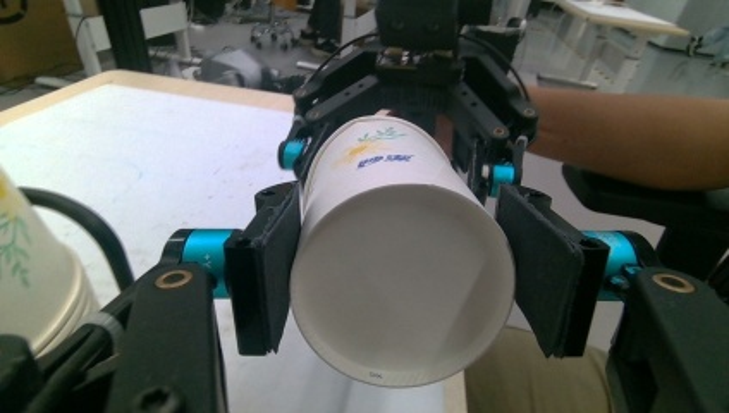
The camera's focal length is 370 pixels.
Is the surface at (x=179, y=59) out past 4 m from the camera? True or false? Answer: false
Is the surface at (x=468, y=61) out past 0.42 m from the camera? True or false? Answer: false
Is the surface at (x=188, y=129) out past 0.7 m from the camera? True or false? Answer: false
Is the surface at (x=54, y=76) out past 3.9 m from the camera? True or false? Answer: false
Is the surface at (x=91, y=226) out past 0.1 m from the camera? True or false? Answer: true
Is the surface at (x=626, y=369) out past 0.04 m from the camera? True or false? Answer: true
